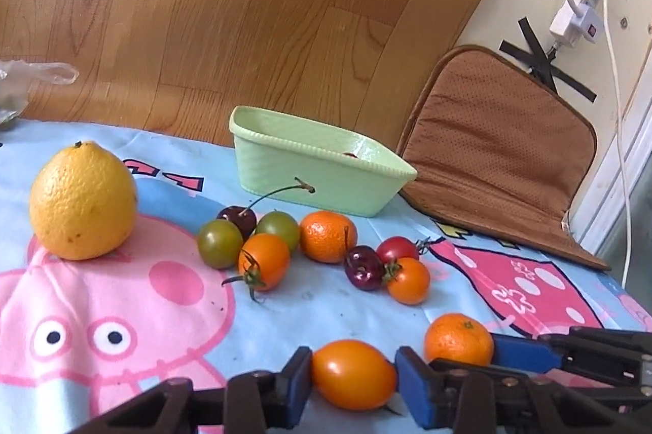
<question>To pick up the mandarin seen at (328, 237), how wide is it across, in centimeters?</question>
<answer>~4 centimeters</answer>
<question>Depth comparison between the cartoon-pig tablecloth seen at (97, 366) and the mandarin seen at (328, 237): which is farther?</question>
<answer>the mandarin</answer>
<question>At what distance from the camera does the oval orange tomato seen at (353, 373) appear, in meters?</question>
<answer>~0.14 meters</answer>
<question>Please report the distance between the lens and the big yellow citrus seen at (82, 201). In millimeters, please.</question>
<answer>~141 millimeters</answer>
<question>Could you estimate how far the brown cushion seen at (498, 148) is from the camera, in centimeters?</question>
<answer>~53 centimeters</answer>
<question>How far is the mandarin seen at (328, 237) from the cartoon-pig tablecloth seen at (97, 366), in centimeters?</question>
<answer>~15 centimeters</answer>
